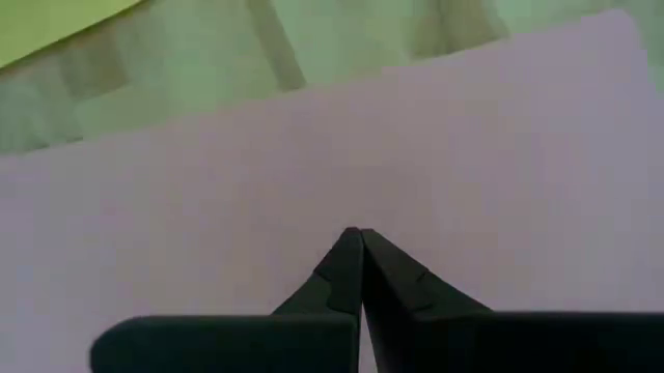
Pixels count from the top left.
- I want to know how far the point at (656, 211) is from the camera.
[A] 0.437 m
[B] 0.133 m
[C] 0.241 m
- B
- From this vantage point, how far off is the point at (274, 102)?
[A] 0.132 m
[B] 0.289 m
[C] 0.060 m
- A
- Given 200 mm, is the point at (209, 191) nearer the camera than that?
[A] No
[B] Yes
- B
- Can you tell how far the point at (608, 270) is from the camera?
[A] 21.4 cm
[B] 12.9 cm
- B
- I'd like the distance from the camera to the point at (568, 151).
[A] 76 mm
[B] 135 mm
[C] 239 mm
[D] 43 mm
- B
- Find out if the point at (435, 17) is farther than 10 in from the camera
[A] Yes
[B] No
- B
